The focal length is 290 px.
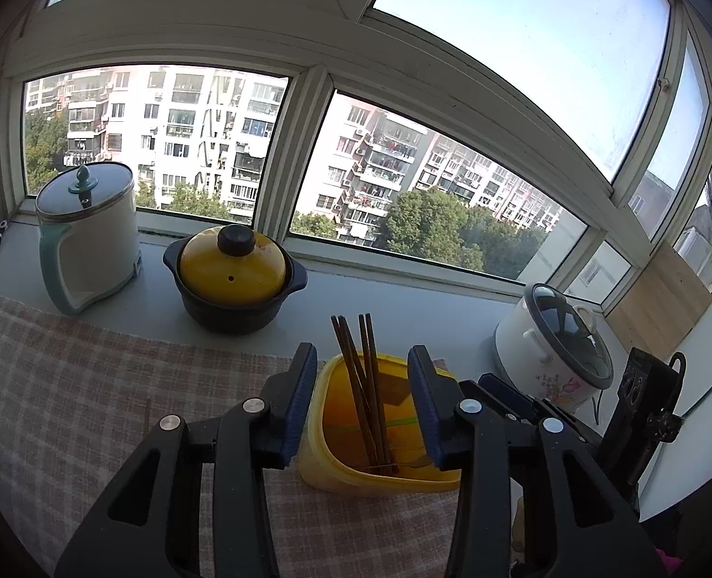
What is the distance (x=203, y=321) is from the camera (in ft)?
1.090

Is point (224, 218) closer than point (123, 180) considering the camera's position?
No

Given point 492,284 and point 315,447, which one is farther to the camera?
point 492,284

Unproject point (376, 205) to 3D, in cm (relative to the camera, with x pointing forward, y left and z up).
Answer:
(53.2, -3.9, 16.0)

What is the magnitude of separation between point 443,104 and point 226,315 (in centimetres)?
41.7

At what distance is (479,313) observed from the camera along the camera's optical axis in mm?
637

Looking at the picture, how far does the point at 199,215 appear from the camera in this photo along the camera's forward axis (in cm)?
47.0

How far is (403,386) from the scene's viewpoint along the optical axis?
269 mm

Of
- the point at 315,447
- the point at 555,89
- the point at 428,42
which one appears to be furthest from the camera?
the point at 555,89

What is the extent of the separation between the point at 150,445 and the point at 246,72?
460 millimetres

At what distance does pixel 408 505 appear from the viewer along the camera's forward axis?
0.262 metres

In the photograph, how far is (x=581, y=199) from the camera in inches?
20.59

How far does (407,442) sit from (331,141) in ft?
1.464

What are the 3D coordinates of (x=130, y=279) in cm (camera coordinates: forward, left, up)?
(33.9, 34.7, 1.2)

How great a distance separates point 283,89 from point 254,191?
0.622 ft

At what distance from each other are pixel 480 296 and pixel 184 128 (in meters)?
0.752

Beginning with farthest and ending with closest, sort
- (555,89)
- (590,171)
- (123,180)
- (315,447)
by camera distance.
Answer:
(590,171), (555,89), (123,180), (315,447)

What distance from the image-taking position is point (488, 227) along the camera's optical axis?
620 mm

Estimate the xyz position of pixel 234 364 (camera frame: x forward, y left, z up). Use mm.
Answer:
(329, 152, -95)

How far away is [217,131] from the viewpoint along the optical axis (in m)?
0.373

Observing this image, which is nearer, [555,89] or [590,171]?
[555,89]

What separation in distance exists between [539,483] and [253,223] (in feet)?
1.722

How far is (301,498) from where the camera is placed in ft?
0.780
